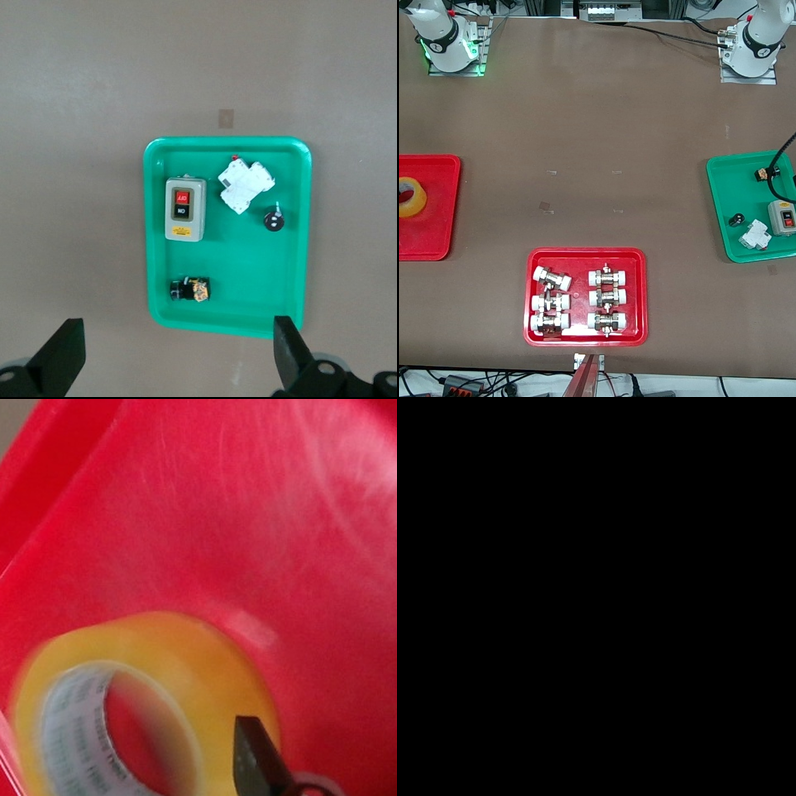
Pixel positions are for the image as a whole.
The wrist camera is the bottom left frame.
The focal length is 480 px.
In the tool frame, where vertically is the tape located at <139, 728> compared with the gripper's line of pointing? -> down 4.0 centimetres
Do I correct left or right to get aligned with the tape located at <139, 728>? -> right
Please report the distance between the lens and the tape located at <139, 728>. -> 24.4 centimetres
